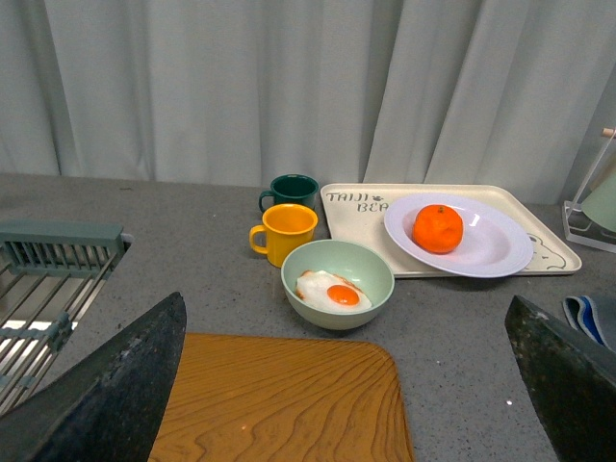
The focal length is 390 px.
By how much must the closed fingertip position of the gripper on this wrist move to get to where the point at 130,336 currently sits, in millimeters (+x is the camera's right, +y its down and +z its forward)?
(-47, 2, -23)

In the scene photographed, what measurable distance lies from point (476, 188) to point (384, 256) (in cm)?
30.3

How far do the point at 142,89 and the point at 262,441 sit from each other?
59.4cm

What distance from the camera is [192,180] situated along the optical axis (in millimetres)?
746

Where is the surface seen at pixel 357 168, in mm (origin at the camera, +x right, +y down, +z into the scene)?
(96, -129, 731)

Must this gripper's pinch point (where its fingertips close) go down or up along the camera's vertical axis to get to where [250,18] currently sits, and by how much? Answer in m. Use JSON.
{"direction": "up", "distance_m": 0.353}

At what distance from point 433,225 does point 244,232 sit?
0.29m

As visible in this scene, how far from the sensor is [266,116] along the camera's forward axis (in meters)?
0.68

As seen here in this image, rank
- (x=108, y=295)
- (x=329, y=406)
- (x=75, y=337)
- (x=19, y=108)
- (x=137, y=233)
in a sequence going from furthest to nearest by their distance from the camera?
(x=19, y=108) → (x=137, y=233) → (x=108, y=295) → (x=75, y=337) → (x=329, y=406)

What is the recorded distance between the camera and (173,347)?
0.09 meters

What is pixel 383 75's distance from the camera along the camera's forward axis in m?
0.64

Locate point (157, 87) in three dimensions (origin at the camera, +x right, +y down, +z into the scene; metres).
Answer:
(-0.253, -0.253, 0.645)

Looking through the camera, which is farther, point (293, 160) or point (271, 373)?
point (293, 160)

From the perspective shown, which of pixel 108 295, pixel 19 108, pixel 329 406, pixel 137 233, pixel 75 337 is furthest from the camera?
pixel 19 108

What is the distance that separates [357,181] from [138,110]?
1.385ft

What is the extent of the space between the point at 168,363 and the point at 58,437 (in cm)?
3.2

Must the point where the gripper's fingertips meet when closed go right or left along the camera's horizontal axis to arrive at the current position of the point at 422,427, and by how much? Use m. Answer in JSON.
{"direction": "right", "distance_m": 0.097}

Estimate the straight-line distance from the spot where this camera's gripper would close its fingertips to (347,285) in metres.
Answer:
0.39

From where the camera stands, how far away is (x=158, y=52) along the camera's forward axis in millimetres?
613

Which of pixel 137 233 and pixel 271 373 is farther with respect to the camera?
pixel 137 233

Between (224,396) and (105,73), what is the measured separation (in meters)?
0.56

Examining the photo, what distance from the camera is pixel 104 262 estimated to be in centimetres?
60.4

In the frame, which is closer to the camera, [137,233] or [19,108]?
[137,233]

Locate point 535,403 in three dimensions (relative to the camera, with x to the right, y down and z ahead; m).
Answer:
(0.053, 0.039, 0.088)

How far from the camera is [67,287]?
57.5 cm

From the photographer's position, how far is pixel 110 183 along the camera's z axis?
739 millimetres

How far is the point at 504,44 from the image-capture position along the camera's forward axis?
59.9cm
